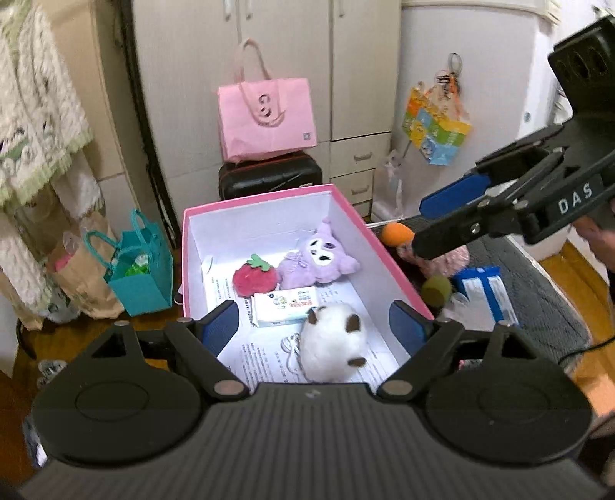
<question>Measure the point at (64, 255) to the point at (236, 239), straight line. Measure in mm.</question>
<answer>Straight line: 873 mm.</answer>
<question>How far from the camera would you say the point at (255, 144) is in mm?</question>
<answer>Its depth is about 902 mm.</answer>
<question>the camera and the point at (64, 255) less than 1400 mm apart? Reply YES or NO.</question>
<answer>YES.</answer>
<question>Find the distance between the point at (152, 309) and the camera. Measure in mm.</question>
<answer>It's roughly 888 mm from the lens.</answer>
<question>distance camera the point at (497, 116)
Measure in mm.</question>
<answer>Depth: 730 mm.</answer>
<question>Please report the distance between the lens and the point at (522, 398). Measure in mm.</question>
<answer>45 mm or so.</answer>
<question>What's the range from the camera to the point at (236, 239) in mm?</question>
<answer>The point at (236, 239) sits about 397 mm away.</answer>
